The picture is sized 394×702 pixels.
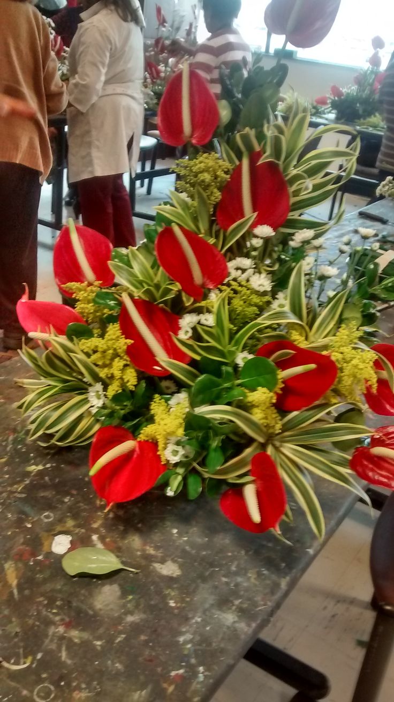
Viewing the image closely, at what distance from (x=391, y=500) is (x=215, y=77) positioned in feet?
3.01

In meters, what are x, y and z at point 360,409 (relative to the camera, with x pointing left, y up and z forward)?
(-0.21, -0.08, 0.71)

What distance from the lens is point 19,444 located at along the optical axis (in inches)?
30.4

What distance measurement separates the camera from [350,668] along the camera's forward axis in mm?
1312

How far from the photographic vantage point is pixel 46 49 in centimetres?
181

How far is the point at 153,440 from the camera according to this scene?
68 cm

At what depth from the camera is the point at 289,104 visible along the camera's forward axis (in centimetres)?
83

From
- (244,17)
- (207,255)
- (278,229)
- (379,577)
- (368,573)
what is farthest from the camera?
(244,17)

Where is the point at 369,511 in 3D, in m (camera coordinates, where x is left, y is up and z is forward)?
(-0.54, -0.51, 1.73)

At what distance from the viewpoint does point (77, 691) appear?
493mm

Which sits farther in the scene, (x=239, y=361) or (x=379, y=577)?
(x=379, y=577)

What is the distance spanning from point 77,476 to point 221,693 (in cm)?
81

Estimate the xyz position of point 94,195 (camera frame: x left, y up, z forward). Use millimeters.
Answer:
(493, 747, 2633)

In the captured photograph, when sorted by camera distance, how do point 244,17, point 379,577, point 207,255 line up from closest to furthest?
1. point 207,255
2. point 379,577
3. point 244,17

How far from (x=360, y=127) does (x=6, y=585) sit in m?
3.81

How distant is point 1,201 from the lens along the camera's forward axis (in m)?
1.92

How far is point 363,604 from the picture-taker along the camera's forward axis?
1.47 m

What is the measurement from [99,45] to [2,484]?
82.1 inches

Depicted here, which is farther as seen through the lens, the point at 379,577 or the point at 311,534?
the point at 379,577

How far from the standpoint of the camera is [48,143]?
77.5 inches

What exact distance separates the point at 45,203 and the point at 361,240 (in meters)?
2.90

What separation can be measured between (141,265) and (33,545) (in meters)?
0.38
